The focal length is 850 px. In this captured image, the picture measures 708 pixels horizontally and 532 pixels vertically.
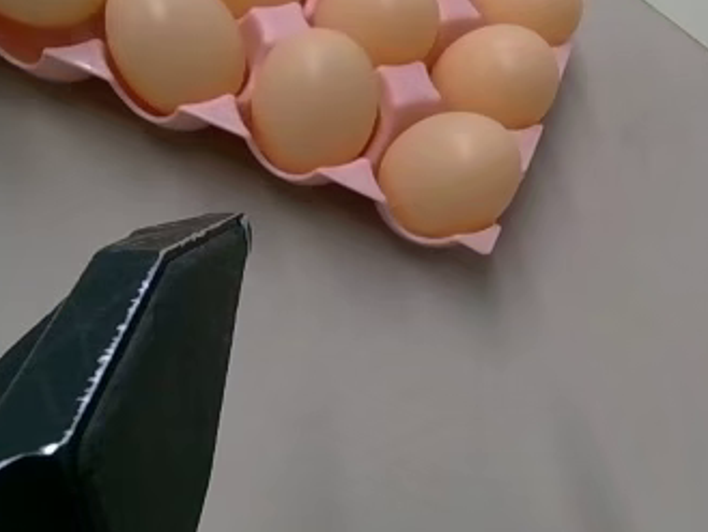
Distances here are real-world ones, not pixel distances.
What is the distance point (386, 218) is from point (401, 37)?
0.063m

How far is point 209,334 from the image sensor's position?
0.296ft

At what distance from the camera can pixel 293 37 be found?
0.869 feet

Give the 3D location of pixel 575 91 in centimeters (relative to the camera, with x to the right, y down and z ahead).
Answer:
(8.9, -7.0, 33.0)

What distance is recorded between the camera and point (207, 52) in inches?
10.20

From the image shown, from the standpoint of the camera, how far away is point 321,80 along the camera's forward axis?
10.00 inches

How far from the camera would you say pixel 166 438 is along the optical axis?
2.95 inches

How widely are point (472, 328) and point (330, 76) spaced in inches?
3.42

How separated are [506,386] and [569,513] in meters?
0.039

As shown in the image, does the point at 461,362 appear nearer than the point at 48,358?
No

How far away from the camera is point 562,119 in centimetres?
32.0

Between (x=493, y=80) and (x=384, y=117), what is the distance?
41 mm

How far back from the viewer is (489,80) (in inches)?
11.01

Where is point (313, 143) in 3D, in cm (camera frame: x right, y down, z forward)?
(-1.2, -3.7, 25.7)

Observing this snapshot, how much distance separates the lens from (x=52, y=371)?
0.215ft

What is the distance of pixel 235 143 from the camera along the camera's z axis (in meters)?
0.290

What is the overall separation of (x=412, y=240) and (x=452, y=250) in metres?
0.017

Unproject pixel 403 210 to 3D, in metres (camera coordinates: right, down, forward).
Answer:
(0.015, -0.017, 0.259)

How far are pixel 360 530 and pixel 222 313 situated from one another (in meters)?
0.139
